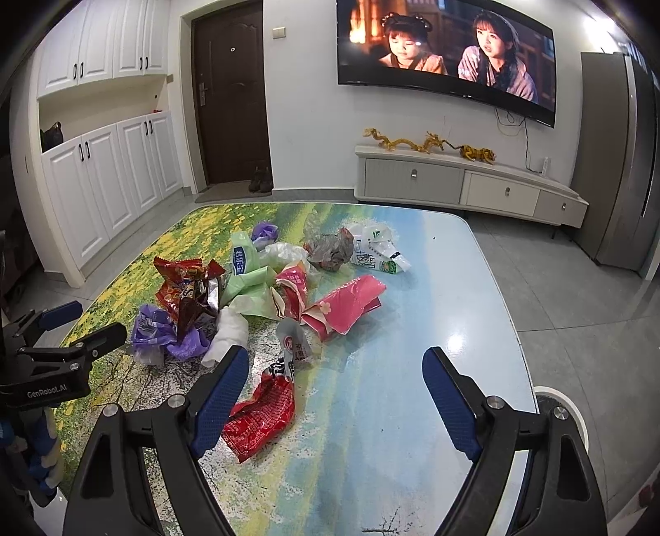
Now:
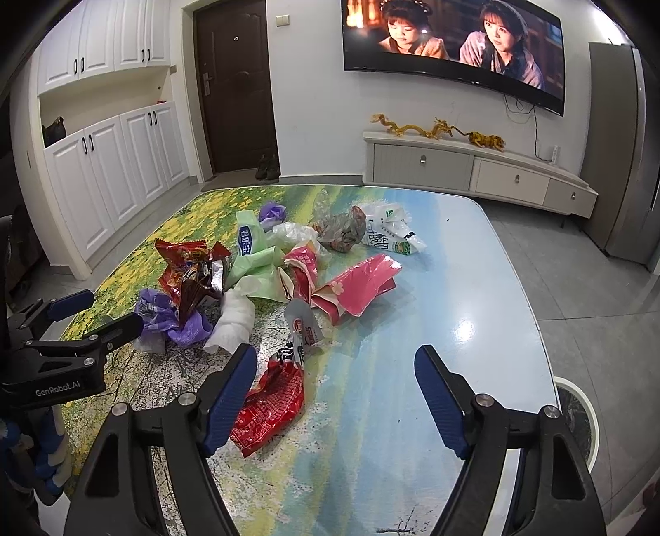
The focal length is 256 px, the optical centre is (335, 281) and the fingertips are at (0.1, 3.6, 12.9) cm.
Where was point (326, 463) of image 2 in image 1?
[316, 468]
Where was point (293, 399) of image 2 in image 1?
[284, 410]
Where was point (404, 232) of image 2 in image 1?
[390, 252]
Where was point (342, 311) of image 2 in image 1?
[330, 329]
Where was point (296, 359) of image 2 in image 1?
[287, 373]
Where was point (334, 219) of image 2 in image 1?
[323, 240]
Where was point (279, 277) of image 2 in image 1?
[271, 295]
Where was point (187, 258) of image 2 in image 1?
[184, 276]
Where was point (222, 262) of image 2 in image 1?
[218, 281]
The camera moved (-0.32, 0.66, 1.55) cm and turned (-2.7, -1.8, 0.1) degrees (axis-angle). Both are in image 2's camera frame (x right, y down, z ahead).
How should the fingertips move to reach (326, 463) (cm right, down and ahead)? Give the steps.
Same point in image 1: (316, 468)
Lens distortion: too large to triangulate
Depth ≈ 13.0 cm
Right of the camera ≈ -0.5 cm
Down from the camera ≈ 11.4 cm
From the fingertips = (right, down, depth) - fingertips = (-0.5, 11.4, 13.0) - (0.1, 3.6, 12.9) = (-0.6, 7.8, 0.1) cm
Between the fingers? no
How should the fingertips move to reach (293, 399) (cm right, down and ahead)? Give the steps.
Same point in image 1: (284, 410)
Lens distortion: too large to triangulate
Depth ≈ 15.7 cm
Right of the camera ≈ -2.8 cm
Down from the camera ≈ 8.0 cm
From the fingertips = (right, down, depth) - fingertips = (-2.8, 8.0, 15.7) - (0.1, 3.6, 12.9) = (-2.9, 4.4, 2.8) cm
Between the fingers? no
